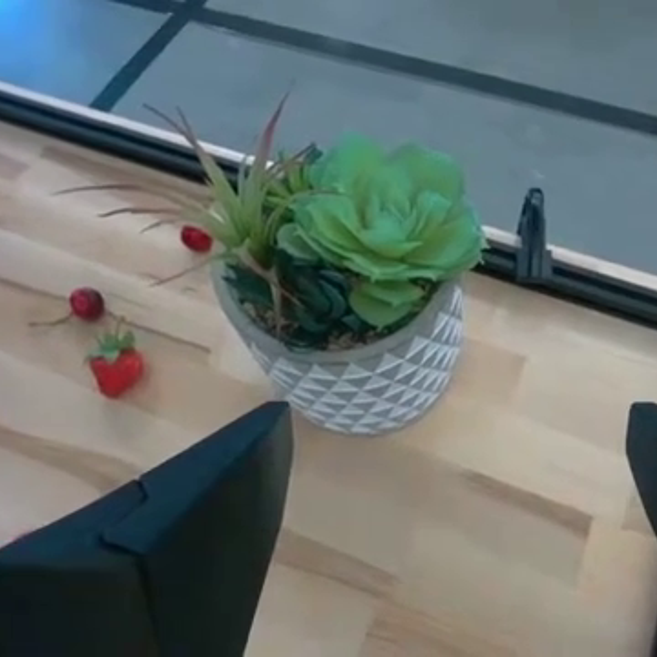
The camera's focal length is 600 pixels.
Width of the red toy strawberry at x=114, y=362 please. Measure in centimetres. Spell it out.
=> Three centimetres.
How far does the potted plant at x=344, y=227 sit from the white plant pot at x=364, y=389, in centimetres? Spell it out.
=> Nine centimetres.
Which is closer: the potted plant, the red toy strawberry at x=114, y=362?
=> The potted plant.
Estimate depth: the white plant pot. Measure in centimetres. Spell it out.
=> Thirty-one centimetres.
